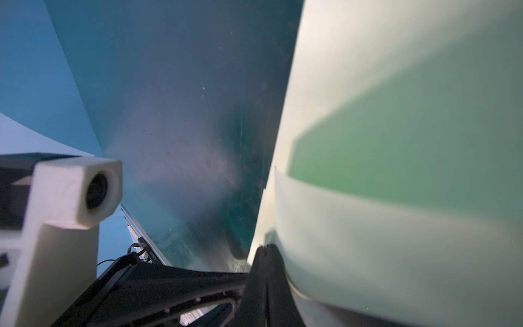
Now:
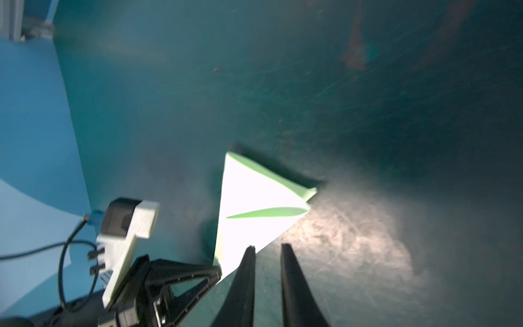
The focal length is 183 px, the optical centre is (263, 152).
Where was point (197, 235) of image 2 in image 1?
[215, 200]
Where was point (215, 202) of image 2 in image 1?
[264, 122]
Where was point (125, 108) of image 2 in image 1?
out of view
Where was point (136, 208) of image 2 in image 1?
moved
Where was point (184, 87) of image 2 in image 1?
out of view
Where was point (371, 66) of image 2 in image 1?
out of view
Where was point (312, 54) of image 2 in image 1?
out of view
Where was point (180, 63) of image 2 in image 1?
out of view
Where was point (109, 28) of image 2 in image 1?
out of view
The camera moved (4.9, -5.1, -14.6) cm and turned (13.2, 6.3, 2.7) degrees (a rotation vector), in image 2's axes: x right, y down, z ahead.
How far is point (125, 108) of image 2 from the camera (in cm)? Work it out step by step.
Match in image 1: out of view, so can't triangulate
Estimated depth ≈ 33.1 cm
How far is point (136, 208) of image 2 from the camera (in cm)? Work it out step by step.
Match in image 1: it moved, so can't triangulate
Estimated depth ≈ 18.8 cm
